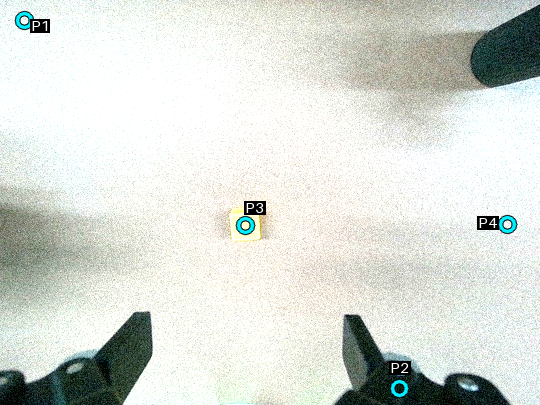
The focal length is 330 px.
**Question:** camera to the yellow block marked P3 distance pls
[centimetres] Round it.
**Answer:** 56

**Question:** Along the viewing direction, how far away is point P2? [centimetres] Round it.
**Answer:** 10

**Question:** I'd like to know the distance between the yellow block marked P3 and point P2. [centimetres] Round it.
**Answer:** 47

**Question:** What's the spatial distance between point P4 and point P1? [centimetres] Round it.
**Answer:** 95

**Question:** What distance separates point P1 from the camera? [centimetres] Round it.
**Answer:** 56

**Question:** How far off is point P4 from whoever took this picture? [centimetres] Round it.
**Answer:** 62

